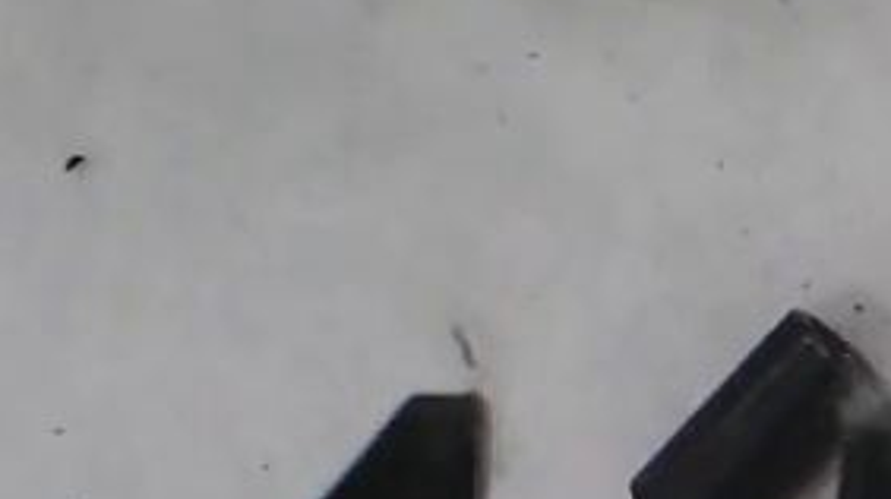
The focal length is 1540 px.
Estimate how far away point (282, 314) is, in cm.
24.0
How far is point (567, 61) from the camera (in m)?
0.231
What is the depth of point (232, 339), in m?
0.243
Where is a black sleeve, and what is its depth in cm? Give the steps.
Pixel: (740, 440)
Endpoints: (707, 398), (804, 488)
Size in pixels = sqrt((804 - 707)^2 + (488 - 398)^2) = 132 px
Physical size: about 1.7 cm
Distance = focal length * physical size / size in pixels = 1540 * 1.7 / 132 = 19.8 cm
